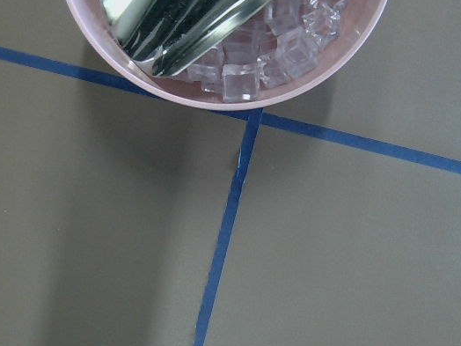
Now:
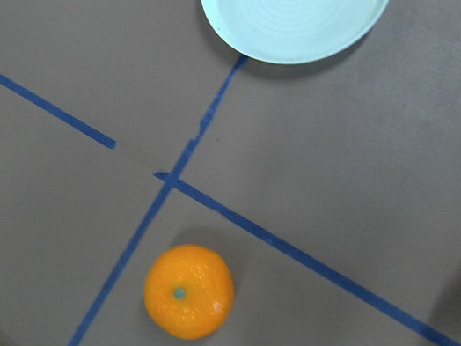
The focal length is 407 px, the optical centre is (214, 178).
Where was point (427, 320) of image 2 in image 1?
[77, 62]
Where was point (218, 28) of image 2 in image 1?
out of view
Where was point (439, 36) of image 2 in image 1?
out of view
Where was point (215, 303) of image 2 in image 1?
out of view
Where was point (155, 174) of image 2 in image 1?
out of view
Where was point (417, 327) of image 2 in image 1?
[70, 71]
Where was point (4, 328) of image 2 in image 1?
out of view
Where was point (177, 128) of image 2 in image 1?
out of view
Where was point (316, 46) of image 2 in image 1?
out of view
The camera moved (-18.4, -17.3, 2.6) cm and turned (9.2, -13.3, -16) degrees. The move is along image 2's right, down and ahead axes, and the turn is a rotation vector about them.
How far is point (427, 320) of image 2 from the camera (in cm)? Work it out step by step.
Same point in image 1: (77, 62)
Lens distortion: small
With the camera's turn undone = (77, 62) rotated by (-9.2, 13.3, 16) degrees = (203, 115)
Shift in x = 203 − 427 = -224 px
Pixels from centre = 203 − 214 = -11 px
Depth = (focal length × move right − pixels from centre × move ahead) / shift = (407 × (-18.4) − (-11) × 2.6) / (-224) = (-7488.8 − (-28.6)) / (-224) = -7460.2 / (-224) = 33.3 cm
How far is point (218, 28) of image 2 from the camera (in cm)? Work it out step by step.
Same point in image 1: out of view, so can't triangulate
Depth ≈ 40.2 cm
